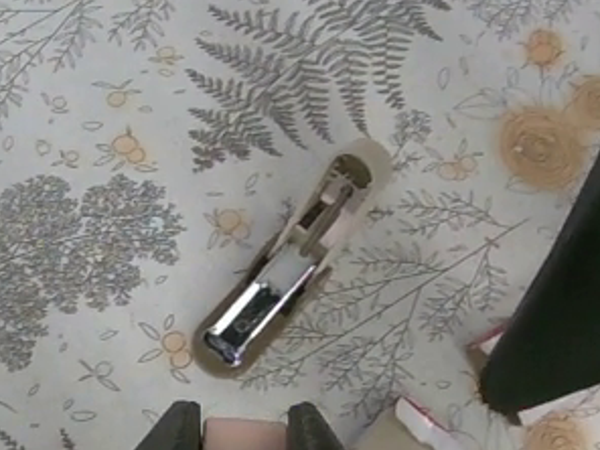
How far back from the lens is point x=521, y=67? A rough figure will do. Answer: Approximately 40 centimeters.
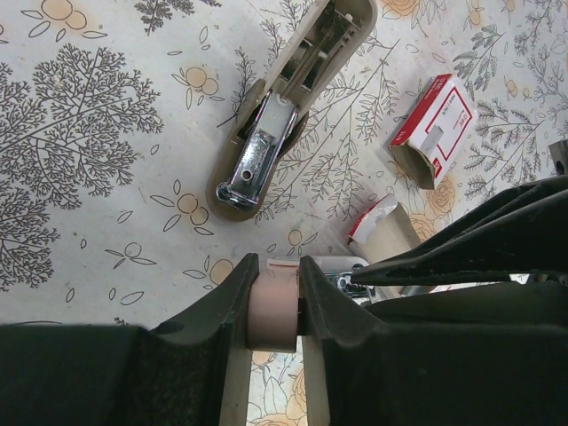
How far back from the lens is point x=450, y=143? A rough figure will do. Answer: Approximately 22 centimeters.
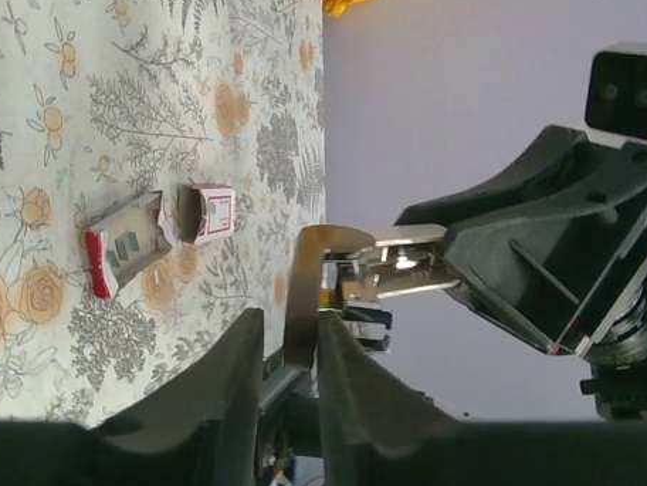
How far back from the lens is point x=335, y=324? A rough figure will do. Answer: Approximately 13 centimeters.
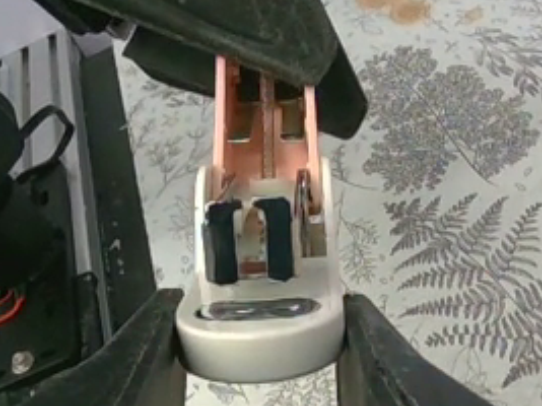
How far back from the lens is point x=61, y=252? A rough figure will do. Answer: Approximately 53 centimeters.
